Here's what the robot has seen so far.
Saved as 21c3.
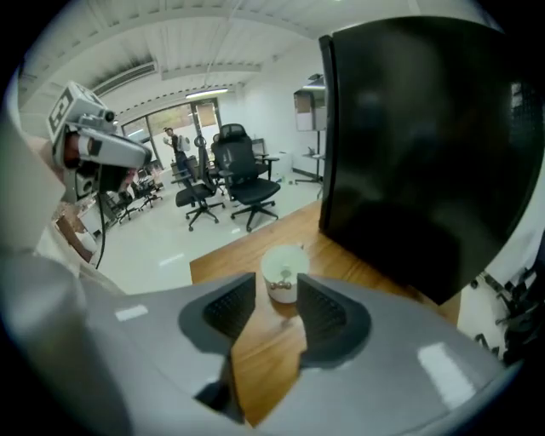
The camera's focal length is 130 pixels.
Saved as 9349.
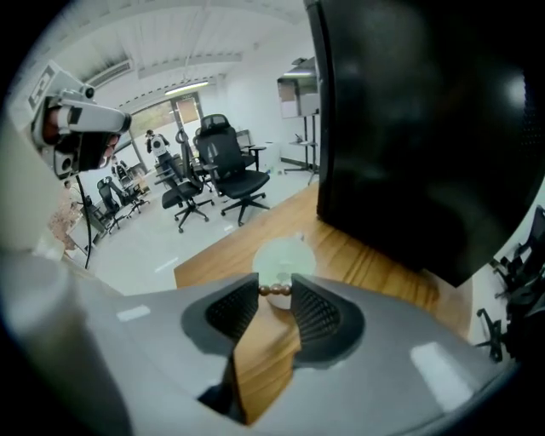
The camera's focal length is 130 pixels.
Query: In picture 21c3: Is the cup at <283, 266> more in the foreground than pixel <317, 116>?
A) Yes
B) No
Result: A) Yes
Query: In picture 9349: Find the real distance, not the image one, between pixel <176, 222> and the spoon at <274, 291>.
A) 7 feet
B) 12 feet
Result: A) 7 feet
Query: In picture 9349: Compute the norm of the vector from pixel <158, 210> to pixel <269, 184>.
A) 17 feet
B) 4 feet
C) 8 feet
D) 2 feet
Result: C) 8 feet
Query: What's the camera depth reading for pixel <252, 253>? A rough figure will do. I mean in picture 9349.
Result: 1 foot
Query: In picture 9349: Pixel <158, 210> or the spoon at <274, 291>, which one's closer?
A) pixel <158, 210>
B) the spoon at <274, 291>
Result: B) the spoon at <274, 291>
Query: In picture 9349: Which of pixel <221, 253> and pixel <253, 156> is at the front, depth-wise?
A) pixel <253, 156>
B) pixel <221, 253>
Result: B) pixel <221, 253>
